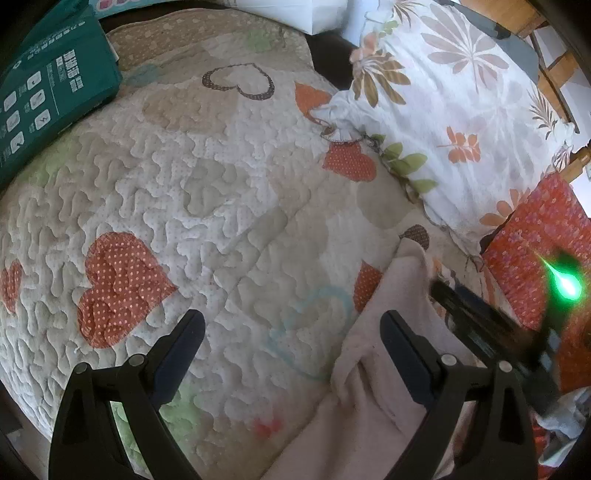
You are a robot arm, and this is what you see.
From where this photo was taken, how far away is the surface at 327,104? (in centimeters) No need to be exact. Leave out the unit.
30
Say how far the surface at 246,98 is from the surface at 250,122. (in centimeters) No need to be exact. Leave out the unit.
5
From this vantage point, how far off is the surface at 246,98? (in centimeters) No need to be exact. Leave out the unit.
25
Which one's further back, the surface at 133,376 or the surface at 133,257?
surface at 133,257
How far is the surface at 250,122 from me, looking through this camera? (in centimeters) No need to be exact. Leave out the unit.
24
